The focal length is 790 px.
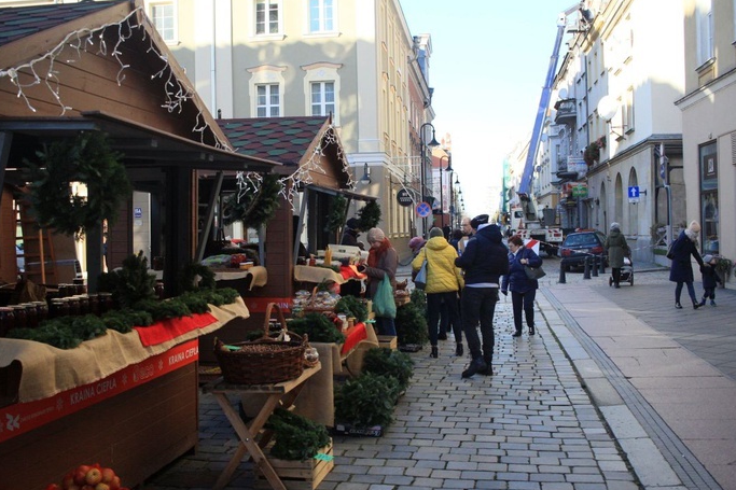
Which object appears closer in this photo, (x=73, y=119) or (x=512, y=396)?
(x=73, y=119)

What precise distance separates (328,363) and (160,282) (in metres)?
1.56

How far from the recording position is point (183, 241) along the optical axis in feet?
22.6

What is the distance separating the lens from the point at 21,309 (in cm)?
426

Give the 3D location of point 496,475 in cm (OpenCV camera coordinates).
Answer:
(90, 161, 551)

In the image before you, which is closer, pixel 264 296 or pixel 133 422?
pixel 133 422

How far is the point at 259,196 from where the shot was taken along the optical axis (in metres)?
8.33

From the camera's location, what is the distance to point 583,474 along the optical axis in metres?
5.51

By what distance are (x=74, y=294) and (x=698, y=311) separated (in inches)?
470

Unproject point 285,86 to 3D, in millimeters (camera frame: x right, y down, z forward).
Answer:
(-3216, -6138, 30378)

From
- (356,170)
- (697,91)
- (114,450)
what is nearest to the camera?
(114,450)

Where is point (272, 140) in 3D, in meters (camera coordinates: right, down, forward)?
(-1.23, -1.34, 10.03)

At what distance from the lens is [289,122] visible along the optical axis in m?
10.9

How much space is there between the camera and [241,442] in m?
5.14

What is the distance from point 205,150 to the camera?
17.2 feet

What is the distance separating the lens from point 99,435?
473cm

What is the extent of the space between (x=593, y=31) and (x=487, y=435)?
38446mm

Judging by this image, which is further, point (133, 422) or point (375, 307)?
point (375, 307)

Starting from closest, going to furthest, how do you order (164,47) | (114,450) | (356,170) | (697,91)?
1. (114,450)
2. (164,47)
3. (697,91)
4. (356,170)

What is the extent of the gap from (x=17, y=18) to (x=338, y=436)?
4.00 m

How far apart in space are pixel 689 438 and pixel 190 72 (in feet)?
89.9

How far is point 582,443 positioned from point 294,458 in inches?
97.6

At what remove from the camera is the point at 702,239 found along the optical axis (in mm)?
19925
